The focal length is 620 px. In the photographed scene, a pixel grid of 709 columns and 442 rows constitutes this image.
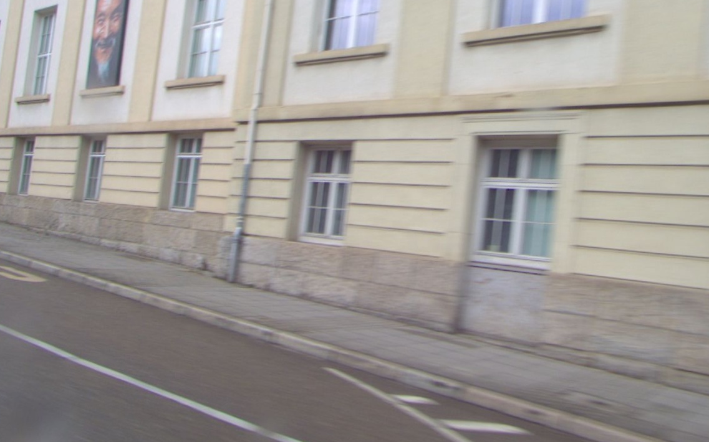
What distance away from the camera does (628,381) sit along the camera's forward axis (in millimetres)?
7814

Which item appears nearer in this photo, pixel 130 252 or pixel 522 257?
pixel 522 257

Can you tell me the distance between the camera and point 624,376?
8.01 m

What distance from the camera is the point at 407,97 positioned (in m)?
11.0

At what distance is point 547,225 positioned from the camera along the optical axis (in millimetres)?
9523

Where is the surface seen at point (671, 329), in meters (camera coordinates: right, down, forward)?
(4.15, 1.36, 7.78)

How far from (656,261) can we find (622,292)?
61cm

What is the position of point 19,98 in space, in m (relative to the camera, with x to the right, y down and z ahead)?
(-11.88, -4.18, 22.74)

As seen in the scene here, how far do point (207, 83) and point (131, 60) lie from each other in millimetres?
3893

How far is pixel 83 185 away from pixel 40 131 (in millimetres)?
3066

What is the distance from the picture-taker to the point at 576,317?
28.1 ft

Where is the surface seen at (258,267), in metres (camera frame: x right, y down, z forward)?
(-1.97, 0.93, 12.85)

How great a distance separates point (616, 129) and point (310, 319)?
17.3 feet

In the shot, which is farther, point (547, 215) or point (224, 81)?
point (224, 81)

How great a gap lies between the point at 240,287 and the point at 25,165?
13834mm

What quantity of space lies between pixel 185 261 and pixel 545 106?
9.72 metres

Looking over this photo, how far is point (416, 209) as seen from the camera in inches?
417

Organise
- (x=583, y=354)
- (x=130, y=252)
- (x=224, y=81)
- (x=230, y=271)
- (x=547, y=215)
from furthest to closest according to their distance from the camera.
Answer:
(x=130, y=252) → (x=224, y=81) → (x=230, y=271) → (x=547, y=215) → (x=583, y=354)

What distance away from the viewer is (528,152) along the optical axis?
982 centimetres

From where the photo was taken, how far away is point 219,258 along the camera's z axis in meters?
13.7

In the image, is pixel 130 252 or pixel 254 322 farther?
pixel 130 252

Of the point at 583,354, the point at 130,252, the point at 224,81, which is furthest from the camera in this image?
the point at 130,252

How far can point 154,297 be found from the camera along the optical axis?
10.0 metres
